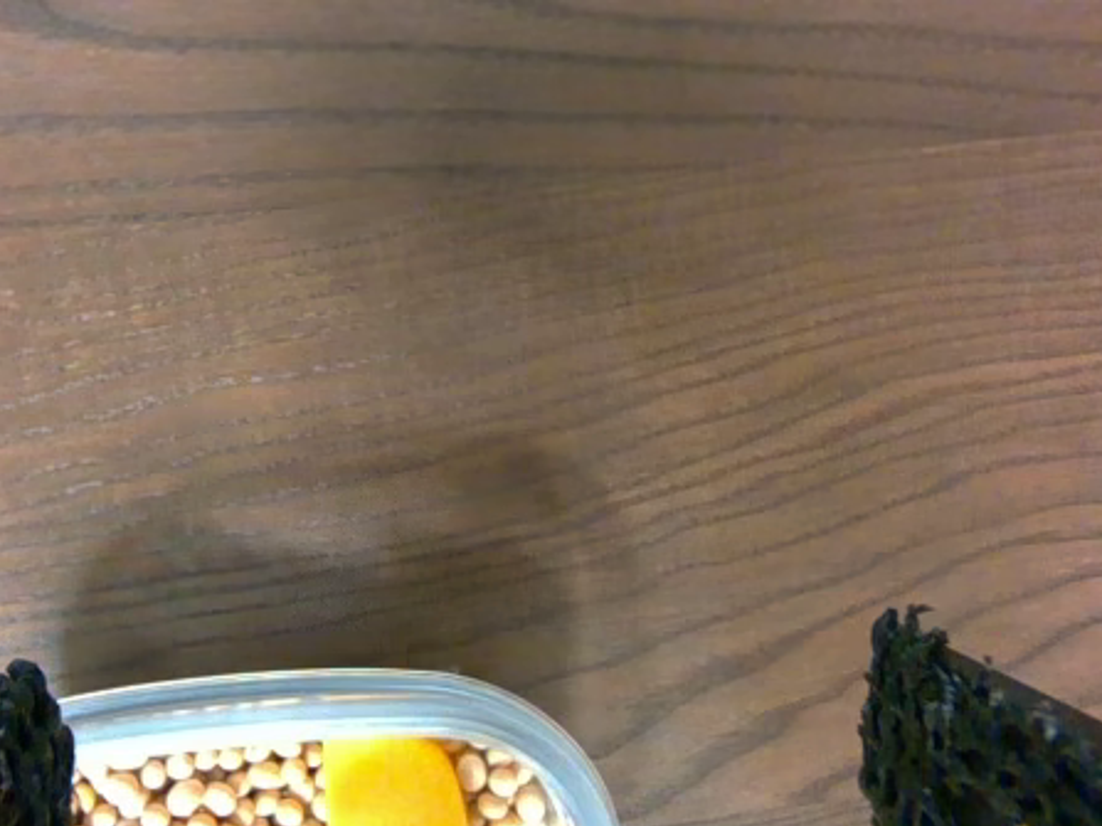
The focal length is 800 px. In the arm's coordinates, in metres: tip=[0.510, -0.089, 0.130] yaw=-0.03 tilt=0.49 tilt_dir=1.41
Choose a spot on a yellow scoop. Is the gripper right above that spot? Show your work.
Yellow scoop: at (395, 805)
Spot straight below the gripper: (411, 587)
Gap right in the picture ≈ -0.005 m
Gap up in the picture ≈ -0.037 m
Picture right, in the arm's axes = (cos(yaw), sin(yaw)) = (cos(-0.03), sin(-0.03)) = (1.000, -0.030)
Picture up, in the arm's axes = (-sin(yaw), cos(yaw)) = (0.030, 1.000)
Move = gap right * picture right + gap up * picture up = -0.005 * (1.000, -0.030) + (-0.037) * (0.030, 1.000) = (-0.006, -0.037) m
Goal = tip + move = (0.510, -0.089) + (-0.006, -0.037) = (0.504, -0.126) m
Length of the move = sqrt((-0.006)^2 + (-0.037)^2) = 0.037 m
Lined up (within 0.02 m)? 0.037 >= 0.02, so no
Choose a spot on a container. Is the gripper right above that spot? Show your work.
Container: at (319, 703)
Spot straight below the gripper: (411, 587)
Gap right in the picture ≈ -0.020 m
Gap up in the picture ≈ -0.015 m
Picture right, in the arm's axes = (cos(yaw), sin(yaw)) = (cos(-0.03), sin(-0.03)) = (1.000, -0.030)
Picture up, in the arm's axes = (-sin(yaw), cos(yaw)) = (0.030, 1.000)
Move = gap right * picture right + gap up * picture up = -0.020 * (1.000, -0.030) + (-0.015) * (0.030, 1.000) = (-0.020, -0.014) m
Goal = tip + move = (0.510, -0.089) + (-0.020, -0.014) = (0.490, -0.103) m
Length of the move = sqrt((-0.020)^2 + (-0.014)^2) = 0.024 m
Lined up (within 0.02 m)? 0.024 >= 0.02, so no
